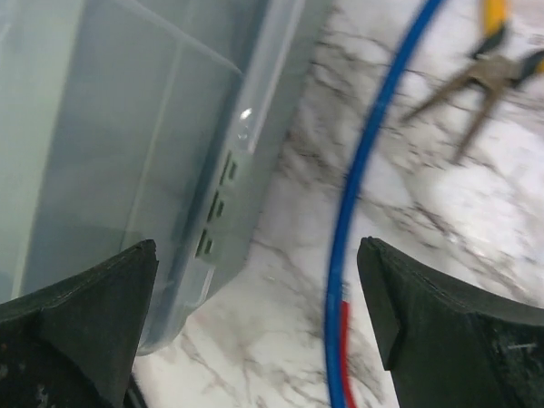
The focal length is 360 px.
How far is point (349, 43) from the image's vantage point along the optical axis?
0.846 feet

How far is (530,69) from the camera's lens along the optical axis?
20.7cm

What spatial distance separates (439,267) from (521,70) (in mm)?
133

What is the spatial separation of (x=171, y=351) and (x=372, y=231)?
0.700ft

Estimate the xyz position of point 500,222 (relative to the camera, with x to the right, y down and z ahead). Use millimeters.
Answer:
(148, 12, 228)

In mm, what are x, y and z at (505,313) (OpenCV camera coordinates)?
(45, 21, 68)

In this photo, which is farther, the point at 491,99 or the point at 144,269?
the point at 491,99

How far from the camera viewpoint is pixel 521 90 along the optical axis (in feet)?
0.720

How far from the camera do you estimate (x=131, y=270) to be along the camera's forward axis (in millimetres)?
125

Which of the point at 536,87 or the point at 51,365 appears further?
the point at 536,87

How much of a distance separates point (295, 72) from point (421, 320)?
0.689 feet

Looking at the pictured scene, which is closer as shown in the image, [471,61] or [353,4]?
[471,61]

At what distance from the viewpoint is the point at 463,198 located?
235mm

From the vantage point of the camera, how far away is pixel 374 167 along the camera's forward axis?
25.5cm

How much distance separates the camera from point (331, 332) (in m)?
0.264

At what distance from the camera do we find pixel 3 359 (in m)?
0.066

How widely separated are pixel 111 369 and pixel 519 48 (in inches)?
10.88
